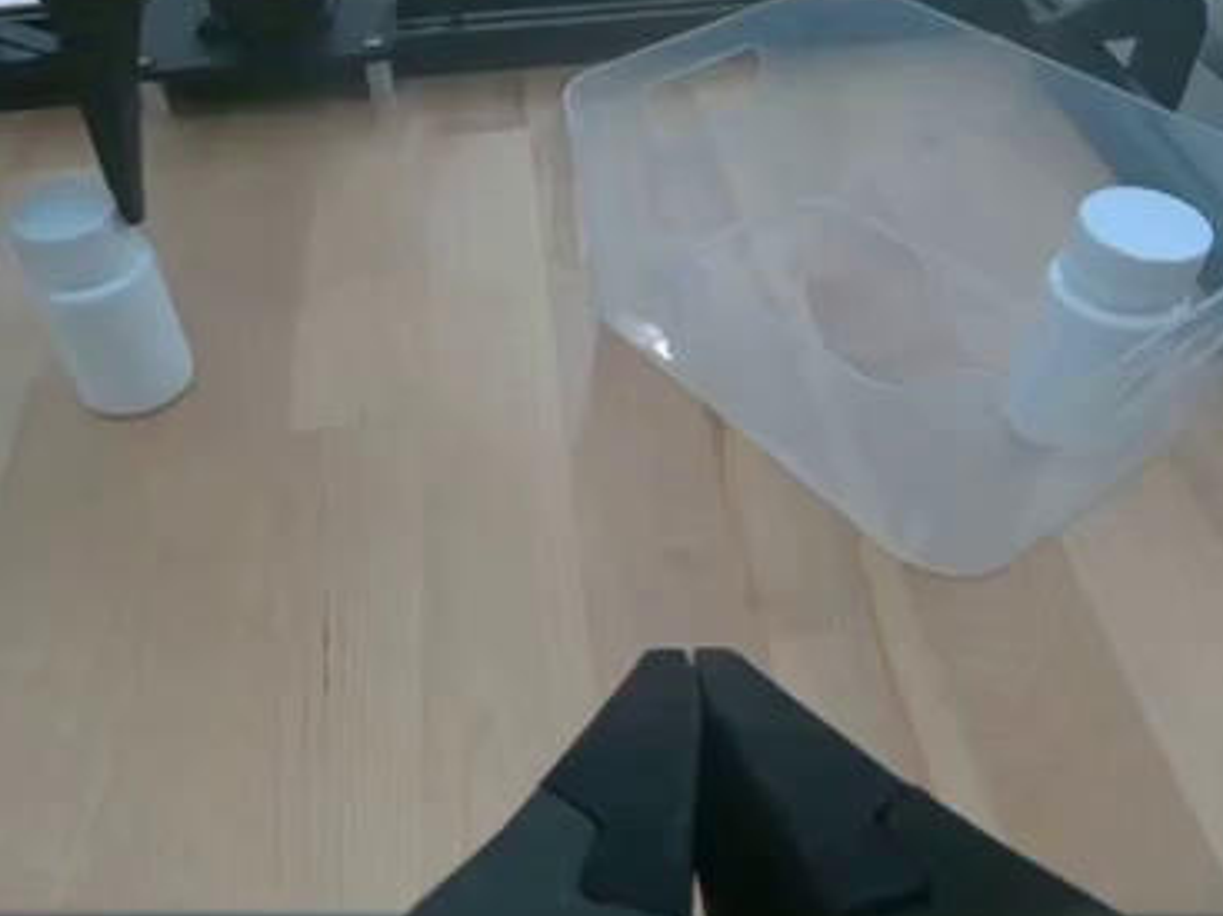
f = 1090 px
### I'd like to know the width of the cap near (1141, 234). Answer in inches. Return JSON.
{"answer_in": 1.3}

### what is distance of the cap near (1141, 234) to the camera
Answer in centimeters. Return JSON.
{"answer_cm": 29.7}

